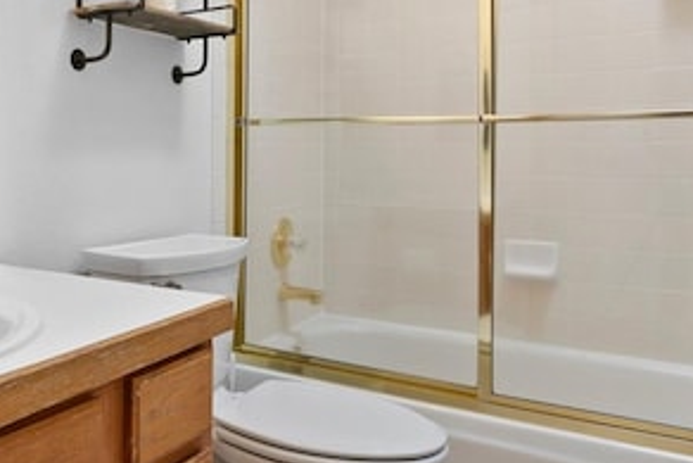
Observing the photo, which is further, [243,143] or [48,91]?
[243,143]

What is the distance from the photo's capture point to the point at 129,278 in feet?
4.77

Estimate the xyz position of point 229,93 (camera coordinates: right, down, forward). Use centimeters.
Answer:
(-37, -43, 214)

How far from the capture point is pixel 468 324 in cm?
248

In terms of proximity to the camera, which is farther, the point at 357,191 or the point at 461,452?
the point at 357,191

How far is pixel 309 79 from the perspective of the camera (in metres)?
2.47

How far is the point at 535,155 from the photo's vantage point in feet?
7.83

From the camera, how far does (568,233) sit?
95.9 inches

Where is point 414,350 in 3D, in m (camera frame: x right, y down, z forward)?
(0.20, 0.38, 2.47)

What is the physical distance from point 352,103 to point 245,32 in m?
0.56

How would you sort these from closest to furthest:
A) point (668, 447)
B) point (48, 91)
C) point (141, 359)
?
point (141, 359) → point (48, 91) → point (668, 447)

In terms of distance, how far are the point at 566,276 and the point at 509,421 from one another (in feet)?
2.22

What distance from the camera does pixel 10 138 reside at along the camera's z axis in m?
1.28

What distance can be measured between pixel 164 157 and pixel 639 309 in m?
1.52

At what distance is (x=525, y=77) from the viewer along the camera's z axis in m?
2.41

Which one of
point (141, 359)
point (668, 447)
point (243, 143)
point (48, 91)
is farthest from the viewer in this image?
point (243, 143)

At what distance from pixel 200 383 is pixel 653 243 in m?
1.79

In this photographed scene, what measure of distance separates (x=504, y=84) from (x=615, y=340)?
85cm

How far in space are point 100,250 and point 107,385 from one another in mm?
724

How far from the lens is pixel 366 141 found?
252 cm

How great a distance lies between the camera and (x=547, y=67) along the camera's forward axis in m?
2.42

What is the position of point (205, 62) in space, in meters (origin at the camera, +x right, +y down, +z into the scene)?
(-0.38, -0.45, 1.82)

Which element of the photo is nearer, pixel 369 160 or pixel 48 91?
pixel 48 91
